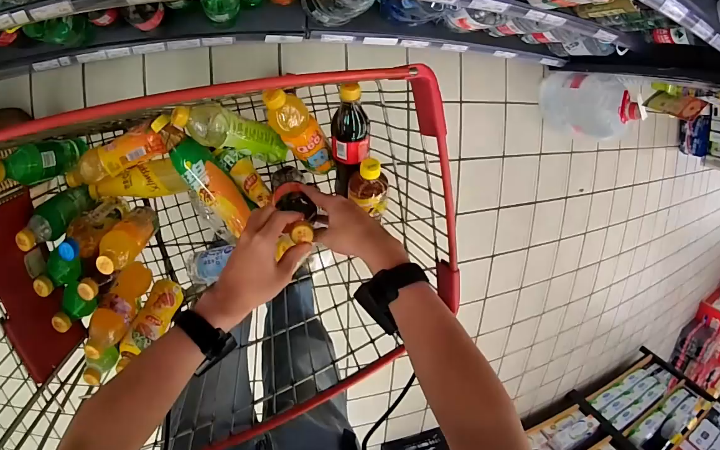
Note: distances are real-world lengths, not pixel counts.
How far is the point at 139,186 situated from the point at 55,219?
6.37 inches

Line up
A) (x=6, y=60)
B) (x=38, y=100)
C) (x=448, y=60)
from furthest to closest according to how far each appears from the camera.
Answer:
(x=448, y=60) → (x=38, y=100) → (x=6, y=60)

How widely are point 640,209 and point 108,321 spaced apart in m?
2.54

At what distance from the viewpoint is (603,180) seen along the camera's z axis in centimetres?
167.5

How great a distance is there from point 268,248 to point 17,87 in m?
1.09

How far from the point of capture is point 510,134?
138.0cm

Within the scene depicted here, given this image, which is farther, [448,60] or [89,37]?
[448,60]

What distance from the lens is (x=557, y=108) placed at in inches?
49.65

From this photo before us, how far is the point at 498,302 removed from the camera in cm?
166.1

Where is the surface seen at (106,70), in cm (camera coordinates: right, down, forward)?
(-77.3, -45.4, 91.8)

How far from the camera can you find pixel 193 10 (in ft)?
2.42

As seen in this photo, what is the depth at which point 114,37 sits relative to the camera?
0.78 m

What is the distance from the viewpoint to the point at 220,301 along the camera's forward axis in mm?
402

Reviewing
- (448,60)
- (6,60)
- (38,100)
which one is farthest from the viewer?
(448,60)

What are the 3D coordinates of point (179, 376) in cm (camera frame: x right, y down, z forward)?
(-18.3, 16.3, 34.9)

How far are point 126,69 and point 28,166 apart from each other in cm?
69.7

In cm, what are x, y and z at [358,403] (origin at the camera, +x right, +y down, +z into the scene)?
(0.4, 86.9, 173.5)

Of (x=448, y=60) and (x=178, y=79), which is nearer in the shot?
(x=178, y=79)

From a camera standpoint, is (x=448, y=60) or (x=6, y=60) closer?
(x=6, y=60)

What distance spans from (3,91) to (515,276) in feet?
6.91

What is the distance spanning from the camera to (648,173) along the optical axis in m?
1.85

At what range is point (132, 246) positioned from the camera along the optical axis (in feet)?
1.68

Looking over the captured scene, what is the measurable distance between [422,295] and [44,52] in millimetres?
1172
